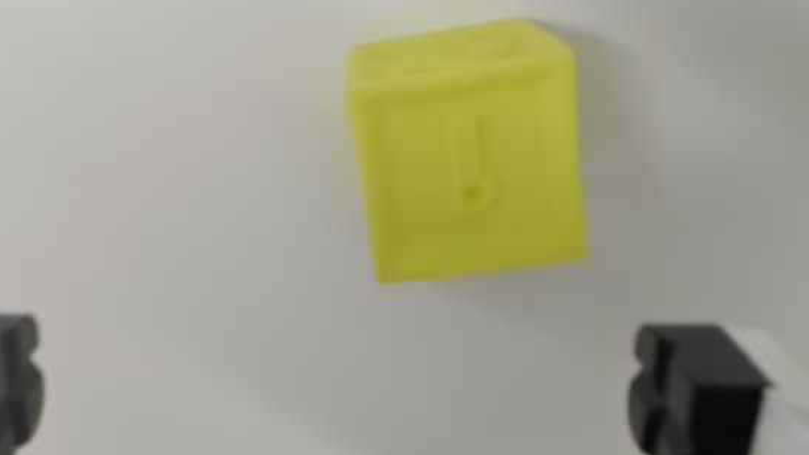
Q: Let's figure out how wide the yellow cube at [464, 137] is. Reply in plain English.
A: About 5.5 centimeters, judging by the image.
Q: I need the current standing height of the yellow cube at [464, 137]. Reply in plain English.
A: It's 5.2 centimeters tall.
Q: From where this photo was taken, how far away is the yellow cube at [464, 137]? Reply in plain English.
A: 19.1 centimeters, roughly.
